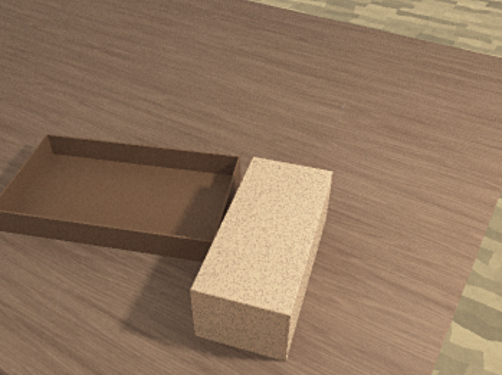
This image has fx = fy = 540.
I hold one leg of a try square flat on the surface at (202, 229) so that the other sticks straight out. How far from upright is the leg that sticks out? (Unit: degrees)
~0 deg.
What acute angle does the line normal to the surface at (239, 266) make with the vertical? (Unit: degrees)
~0 deg.
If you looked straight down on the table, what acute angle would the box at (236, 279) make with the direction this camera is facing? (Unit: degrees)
~16 deg.
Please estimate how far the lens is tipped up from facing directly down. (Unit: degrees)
~48 deg.
